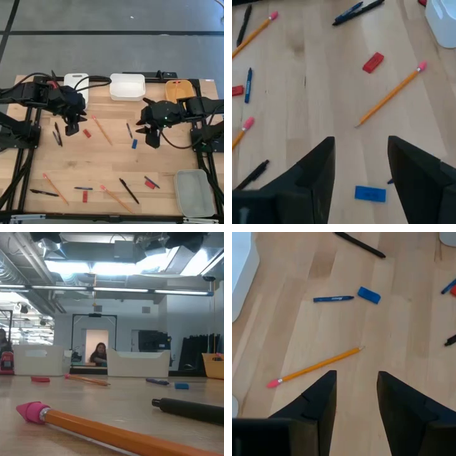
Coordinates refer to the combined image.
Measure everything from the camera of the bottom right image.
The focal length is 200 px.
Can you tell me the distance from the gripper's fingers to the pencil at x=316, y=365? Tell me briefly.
I'd put it at 28.6cm.

